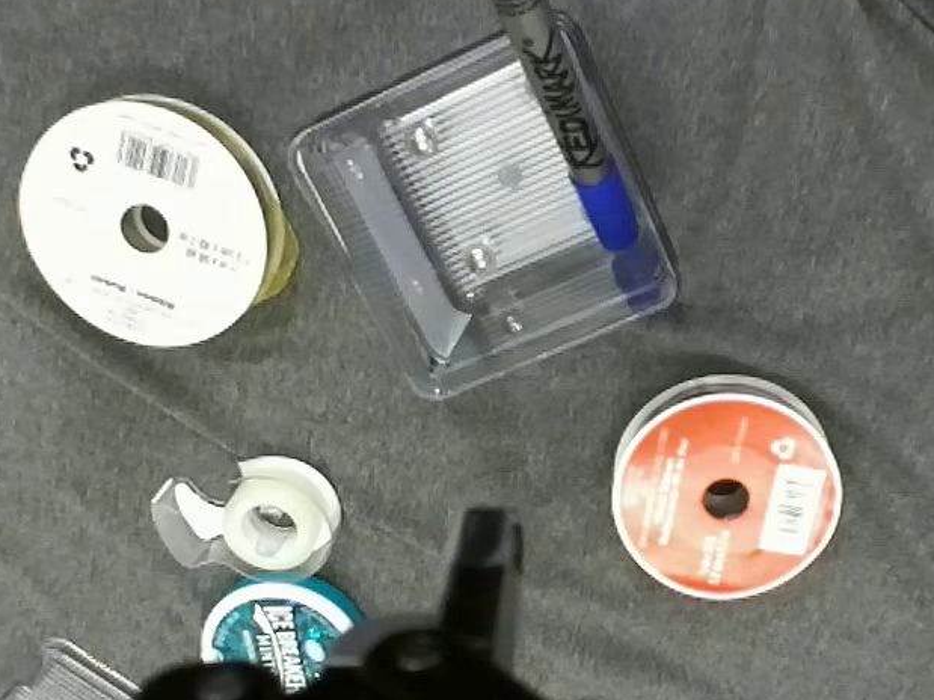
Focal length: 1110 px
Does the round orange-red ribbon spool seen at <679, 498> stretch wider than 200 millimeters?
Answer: no
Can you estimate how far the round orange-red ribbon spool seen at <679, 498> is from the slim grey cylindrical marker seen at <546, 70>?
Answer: 220 millimeters
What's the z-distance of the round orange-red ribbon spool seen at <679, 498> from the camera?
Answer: 498 millimeters
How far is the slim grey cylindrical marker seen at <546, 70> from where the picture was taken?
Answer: 334 millimeters
